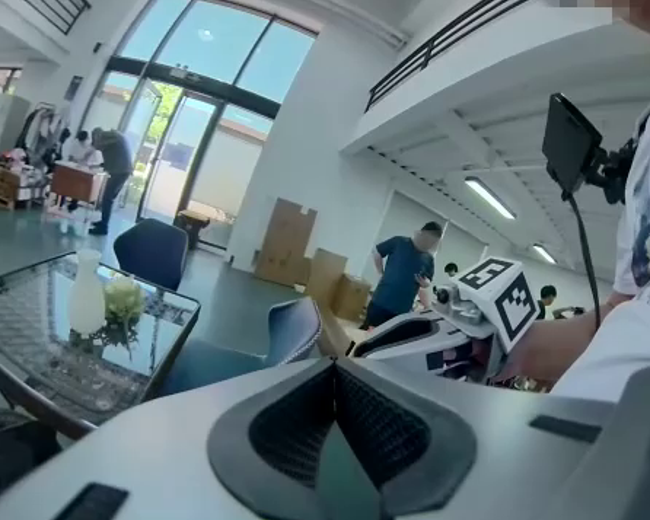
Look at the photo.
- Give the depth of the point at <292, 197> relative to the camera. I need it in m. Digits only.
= 3.547
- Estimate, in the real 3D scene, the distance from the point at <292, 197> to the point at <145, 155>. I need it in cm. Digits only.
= 273.9
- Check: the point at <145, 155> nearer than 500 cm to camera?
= yes
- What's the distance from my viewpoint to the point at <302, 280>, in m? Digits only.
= 3.786
